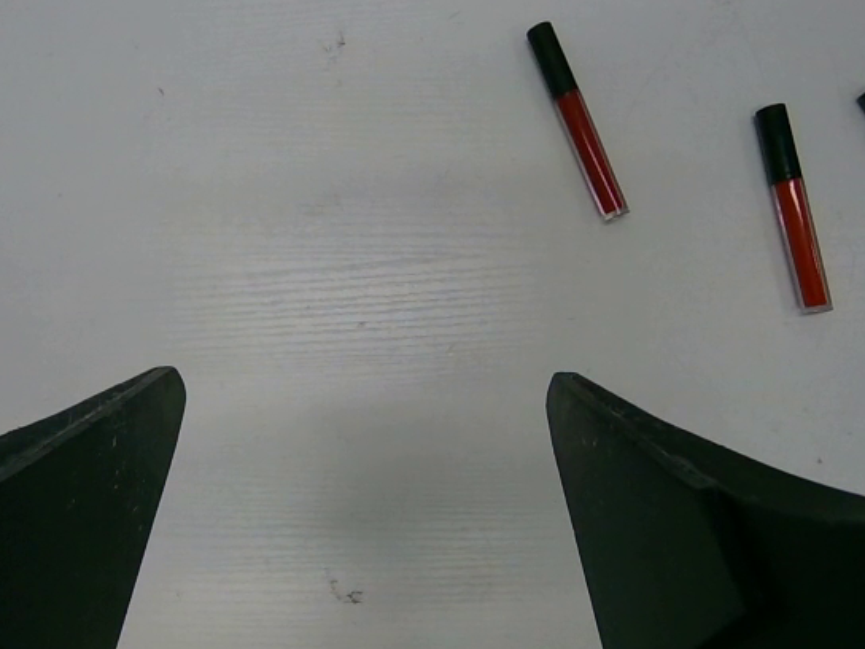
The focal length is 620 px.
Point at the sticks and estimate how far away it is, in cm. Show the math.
Pixel: (577, 120)
Endpoints: (537, 24), (616, 217)
Span in pixels = √((616 − 537)² + (217 − 24)²) = 209 px
Real span ≈ 10.2 cm
Distance = focal length × real span ÷ span in pixels = 620 × 10.2 ÷ 209 = 30.3 cm
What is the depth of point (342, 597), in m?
0.292
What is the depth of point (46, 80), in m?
0.315
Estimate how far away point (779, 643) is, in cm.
6.6
